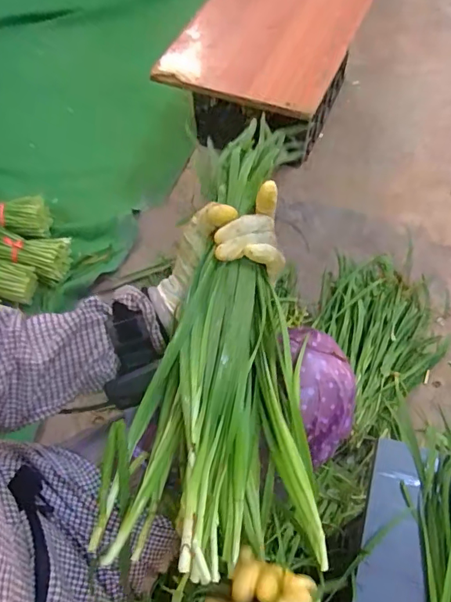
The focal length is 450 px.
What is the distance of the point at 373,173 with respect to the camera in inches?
52.80

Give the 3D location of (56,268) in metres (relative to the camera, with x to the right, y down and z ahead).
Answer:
(-0.401, -0.047, 1.104)

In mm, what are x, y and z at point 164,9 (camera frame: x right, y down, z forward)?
(-192, -842, 1656)

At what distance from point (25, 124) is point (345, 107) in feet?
3.152

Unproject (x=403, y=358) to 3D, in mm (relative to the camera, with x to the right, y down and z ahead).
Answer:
(370, 140, 938)

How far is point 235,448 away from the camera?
1.183 feet

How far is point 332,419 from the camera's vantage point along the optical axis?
16.76 inches

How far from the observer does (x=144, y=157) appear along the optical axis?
4.601ft

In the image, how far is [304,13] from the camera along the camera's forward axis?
1.313 meters

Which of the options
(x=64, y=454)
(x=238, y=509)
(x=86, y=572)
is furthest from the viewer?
(x=64, y=454)

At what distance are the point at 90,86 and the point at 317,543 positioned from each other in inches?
62.73

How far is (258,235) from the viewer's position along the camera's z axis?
0.436 meters

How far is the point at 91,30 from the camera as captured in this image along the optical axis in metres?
1.704

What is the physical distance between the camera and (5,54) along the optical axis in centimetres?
171.3

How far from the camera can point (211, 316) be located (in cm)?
40.2

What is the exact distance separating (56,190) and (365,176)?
2.740 ft

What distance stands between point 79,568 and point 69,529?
0.137 ft

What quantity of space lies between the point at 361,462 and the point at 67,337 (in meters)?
0.653

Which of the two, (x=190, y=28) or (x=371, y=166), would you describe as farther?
(x=371, y=166)

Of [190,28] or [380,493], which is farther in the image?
[190,28]

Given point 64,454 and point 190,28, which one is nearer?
point 64,454

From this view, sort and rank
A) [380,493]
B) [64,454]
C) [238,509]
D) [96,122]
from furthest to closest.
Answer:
[96,122]
[380,493]
[64,454]
[238,509]

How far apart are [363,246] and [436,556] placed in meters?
0.857
